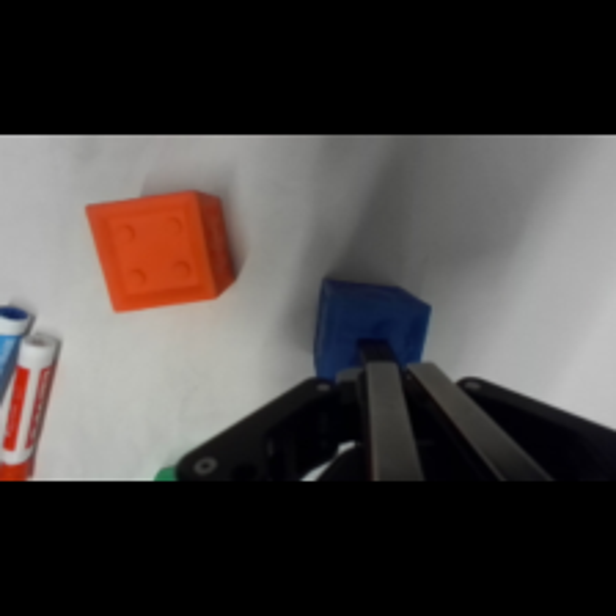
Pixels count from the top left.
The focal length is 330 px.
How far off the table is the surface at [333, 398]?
4.6 inches
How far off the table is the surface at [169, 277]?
1.8 inches
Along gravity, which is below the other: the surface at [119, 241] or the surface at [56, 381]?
The surface at [56, 381]
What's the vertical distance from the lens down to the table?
8.6 inches
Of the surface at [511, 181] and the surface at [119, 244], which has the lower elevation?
The surface at [511, 181]
